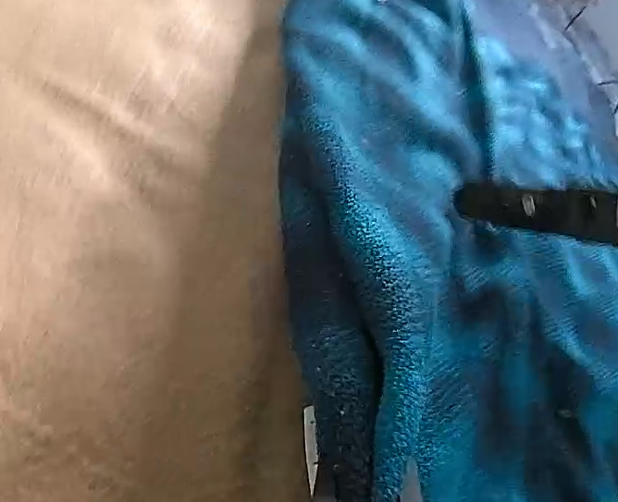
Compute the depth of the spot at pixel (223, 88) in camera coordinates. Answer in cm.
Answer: 23.9 centimetres.
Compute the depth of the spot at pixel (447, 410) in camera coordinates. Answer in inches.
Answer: About 8.1 inches from the camera.
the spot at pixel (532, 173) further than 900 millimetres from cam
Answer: No.
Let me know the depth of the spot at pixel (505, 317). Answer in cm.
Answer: Approximately 25.1 centimetres.
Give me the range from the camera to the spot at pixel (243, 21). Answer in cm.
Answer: Close to 28.0 centimetres.
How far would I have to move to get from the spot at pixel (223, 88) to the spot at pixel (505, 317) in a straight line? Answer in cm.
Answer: About 16.3 centimetres apart.
